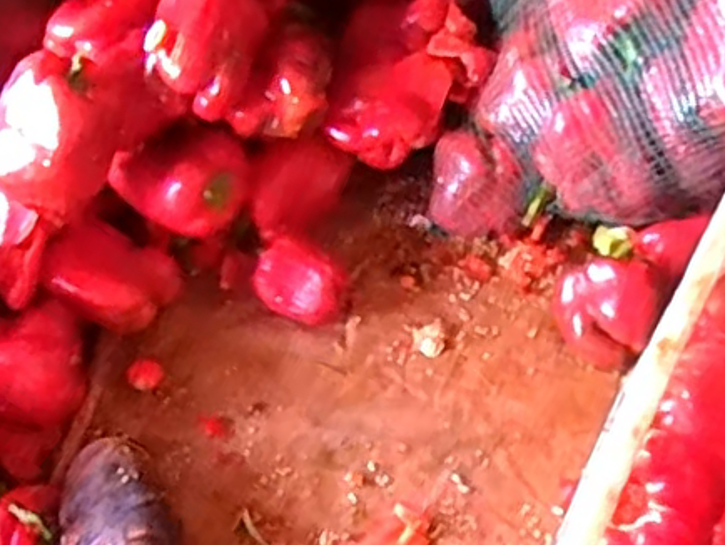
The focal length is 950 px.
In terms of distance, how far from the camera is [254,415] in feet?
2.653

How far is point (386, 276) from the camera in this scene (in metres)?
0.866

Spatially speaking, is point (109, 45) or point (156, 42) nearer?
point (156, 42)

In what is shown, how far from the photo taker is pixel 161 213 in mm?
799

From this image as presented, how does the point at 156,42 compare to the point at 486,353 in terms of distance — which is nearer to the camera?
the point at 156,42

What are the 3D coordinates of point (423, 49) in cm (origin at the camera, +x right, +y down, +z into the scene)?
(5.2, -19.4, 82.3)

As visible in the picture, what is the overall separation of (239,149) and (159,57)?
0.119 m

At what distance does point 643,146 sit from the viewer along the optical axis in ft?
2.568

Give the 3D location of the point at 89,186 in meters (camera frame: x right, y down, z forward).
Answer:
(-0.223, -0.070, 0.762)

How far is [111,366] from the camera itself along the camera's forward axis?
0.815 metres

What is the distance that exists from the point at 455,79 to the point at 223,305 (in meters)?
0.289

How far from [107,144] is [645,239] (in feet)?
1.545

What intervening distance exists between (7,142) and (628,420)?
0.509 metres

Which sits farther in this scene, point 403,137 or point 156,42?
point 403,137

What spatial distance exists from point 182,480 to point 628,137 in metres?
0.458

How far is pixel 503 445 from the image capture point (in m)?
0.800

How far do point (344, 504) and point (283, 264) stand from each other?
209 mm

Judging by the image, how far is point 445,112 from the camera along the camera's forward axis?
865 mm

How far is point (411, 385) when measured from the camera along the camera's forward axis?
2.698ft

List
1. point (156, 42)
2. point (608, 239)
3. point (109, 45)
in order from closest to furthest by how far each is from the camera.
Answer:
point (156, 42)
point (109, 45)
point (608, 239)

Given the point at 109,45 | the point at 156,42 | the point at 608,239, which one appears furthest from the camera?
the point at 608,239

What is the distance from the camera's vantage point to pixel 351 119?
2.731 ft

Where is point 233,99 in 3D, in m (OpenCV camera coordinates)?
(-0.105, -0.140, 0.760)
